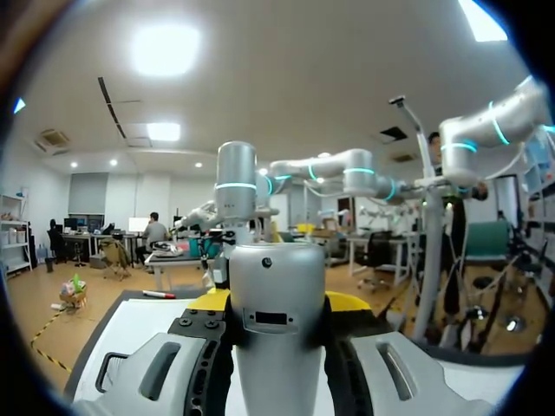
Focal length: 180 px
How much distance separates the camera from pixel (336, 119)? 2.494m
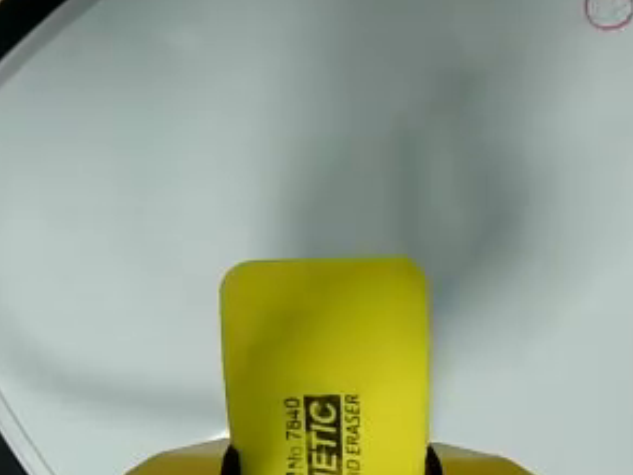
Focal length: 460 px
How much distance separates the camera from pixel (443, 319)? 0.175m
